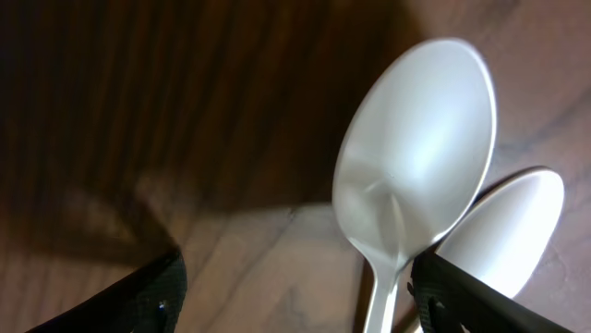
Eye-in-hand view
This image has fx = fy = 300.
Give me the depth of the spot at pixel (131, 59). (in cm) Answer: About 6.7 cm.
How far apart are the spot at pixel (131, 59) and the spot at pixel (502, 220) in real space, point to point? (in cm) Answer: Approximately 11.5 cm.
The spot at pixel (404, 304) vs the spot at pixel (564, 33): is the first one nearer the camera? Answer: no
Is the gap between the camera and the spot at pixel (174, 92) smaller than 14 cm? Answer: yes
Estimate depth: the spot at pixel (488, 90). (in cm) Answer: Somewhere near 7.5 cm.
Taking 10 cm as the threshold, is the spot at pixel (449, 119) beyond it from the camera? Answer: no
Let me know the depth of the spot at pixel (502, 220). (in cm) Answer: The camera is 9.5 cm from the spot at pixel (502, 220).
